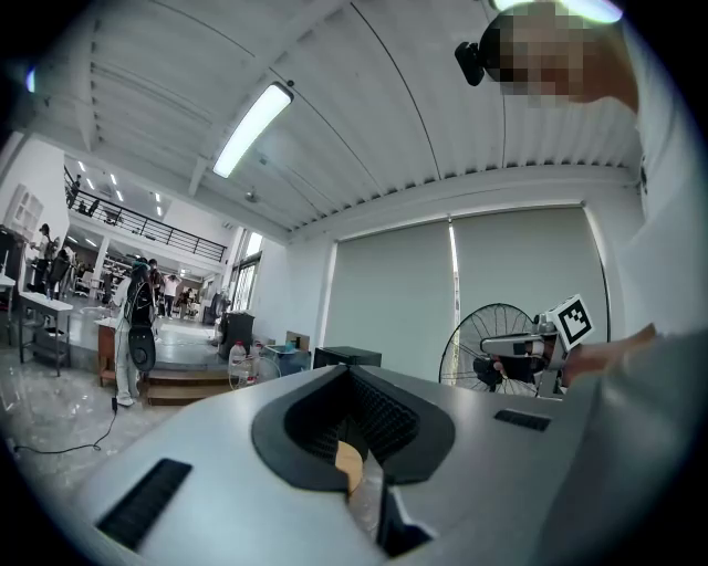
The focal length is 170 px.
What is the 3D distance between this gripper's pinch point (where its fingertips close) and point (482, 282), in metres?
1.855

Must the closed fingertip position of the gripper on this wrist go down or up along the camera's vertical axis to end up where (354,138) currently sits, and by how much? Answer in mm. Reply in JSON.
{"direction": "up", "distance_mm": 1398}

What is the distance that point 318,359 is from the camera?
3.963 ft

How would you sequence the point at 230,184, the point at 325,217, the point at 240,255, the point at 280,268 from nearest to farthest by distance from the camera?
the point at 230,184, the point at 325,217, the point at 280,268, the point at 240,255

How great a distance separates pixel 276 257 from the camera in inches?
137.89

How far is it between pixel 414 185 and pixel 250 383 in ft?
10.967

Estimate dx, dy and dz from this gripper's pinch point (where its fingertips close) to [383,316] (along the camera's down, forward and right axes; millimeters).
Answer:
(371, 1866, 374)

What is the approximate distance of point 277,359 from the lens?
179.8 centimetres

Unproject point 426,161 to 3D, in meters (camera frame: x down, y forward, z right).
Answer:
(-1.247, 1.422, 0.773)

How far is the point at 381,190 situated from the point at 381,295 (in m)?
1.349

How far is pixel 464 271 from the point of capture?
61.37 inches

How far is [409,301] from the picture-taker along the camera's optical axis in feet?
6.036

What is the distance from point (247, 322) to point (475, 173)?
4.127m

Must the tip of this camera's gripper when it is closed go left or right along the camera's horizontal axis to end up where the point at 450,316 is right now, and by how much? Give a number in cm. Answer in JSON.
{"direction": "right", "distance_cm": 100.8}

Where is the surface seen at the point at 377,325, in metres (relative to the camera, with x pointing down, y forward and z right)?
(0.537, 1.988, 0.318)

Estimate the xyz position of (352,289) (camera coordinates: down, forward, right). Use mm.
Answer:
(102, 2341, 7)

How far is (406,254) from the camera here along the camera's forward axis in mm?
2001

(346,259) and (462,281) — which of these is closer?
(462,281)

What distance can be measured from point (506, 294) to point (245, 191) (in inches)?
136.65

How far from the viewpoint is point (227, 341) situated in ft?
8.055

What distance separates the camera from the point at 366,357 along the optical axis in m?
1.139

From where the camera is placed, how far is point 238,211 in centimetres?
233.8

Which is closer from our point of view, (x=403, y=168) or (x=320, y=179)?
(x=403, y=168)

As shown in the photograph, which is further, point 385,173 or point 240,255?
point 240,255

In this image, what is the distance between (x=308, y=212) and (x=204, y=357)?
3.092 meters

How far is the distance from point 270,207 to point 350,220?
1.342 meters

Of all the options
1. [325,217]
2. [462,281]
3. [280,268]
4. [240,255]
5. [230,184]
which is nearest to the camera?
[462,281]
